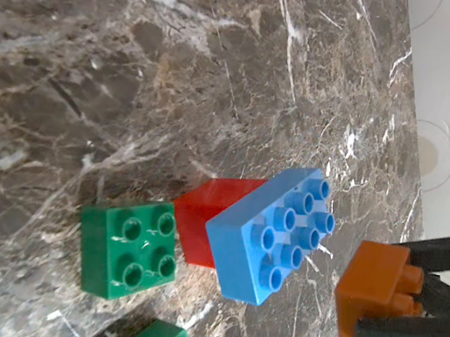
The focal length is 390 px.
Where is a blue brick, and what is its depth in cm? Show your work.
Pixel: (264, 235)
Opposite edges: (246, 195), (296, 268)
Size in the image = √((296 − 246)² + (268 − 195)²) = 88 px
Physical size ≈ 3.5 cm
Distance from the camera = focal length × physical size ÷ size in the image = 390 × 3.5 ÷ 88 = 15.5 cm
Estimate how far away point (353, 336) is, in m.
0.145
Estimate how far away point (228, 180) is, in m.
0.203
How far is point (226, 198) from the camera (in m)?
0.185
